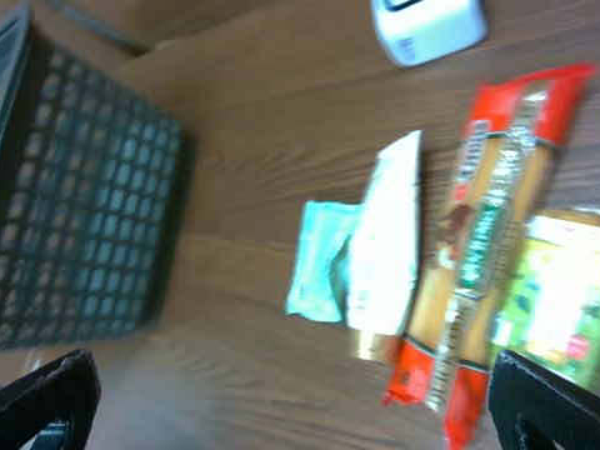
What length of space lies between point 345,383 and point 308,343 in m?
0.061

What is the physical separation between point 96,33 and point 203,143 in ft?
1.507

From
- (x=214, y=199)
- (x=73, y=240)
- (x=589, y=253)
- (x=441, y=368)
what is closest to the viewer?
(x=589, y=253)

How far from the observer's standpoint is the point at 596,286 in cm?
27.8

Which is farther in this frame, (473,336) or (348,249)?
(348,249)

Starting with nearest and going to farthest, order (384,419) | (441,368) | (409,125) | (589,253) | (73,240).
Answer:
(589,253) < (441,368) < (384,419) < (409,125) < (73,240)

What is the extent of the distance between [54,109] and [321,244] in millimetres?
351

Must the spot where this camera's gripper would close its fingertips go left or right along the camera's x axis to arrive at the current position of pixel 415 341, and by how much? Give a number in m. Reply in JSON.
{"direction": "right", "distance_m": 0.097}

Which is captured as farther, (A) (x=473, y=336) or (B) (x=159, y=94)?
(B) (x=159, y=94)

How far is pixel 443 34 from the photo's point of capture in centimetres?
39.5

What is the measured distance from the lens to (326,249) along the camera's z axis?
0.425 m

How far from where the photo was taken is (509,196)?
312mm

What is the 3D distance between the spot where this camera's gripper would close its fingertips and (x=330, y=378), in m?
0.356

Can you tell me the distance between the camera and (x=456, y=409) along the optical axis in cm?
31.2

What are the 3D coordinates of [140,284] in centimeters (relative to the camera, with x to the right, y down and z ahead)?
(-23.1, 8.6, 58.2)

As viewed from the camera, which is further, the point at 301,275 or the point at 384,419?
the point at 301,275

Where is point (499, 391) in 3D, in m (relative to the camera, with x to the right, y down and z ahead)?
(0.045, 0.037, 0.091)

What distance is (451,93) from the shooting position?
0.413 metres

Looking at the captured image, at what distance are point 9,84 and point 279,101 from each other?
0.318 meters

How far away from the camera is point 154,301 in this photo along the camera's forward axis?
63.4 cm

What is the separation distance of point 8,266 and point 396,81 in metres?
0.480

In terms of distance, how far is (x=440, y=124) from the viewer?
0.413 m

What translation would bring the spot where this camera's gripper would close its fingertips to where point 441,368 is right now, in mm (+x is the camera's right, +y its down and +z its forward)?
(111, 75, 218)

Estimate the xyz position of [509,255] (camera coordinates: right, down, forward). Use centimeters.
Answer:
(16.0, 2.3, 31.3)

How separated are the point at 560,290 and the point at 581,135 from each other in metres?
0.135

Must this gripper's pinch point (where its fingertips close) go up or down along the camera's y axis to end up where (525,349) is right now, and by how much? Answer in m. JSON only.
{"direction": "down", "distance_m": 0.057}

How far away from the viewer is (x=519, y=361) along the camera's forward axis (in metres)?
0.084
